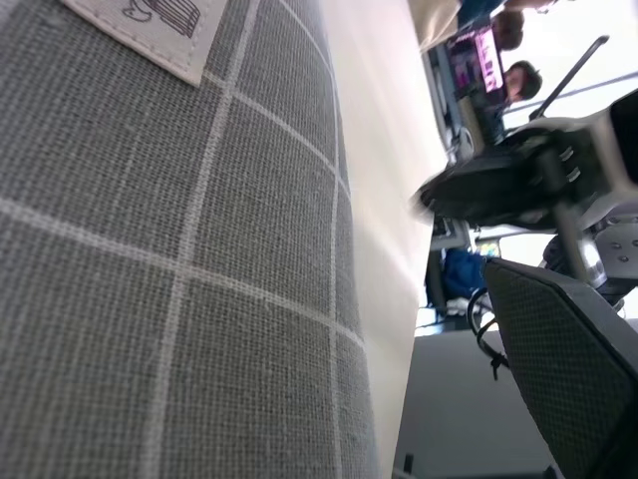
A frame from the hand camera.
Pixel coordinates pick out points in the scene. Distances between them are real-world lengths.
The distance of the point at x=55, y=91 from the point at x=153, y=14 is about 35 mm.
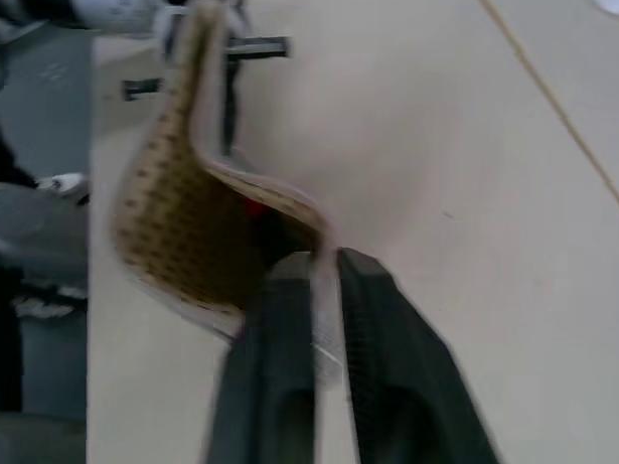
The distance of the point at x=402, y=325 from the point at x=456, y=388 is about 13 mm.
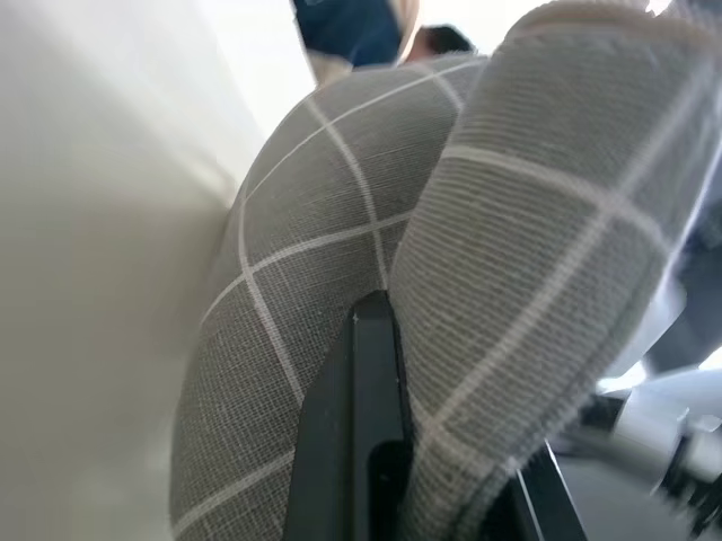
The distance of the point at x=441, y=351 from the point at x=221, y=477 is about 51 mm.
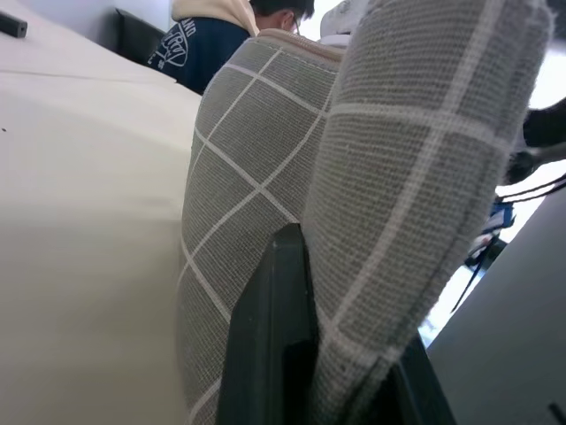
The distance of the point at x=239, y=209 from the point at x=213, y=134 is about 42 mm.
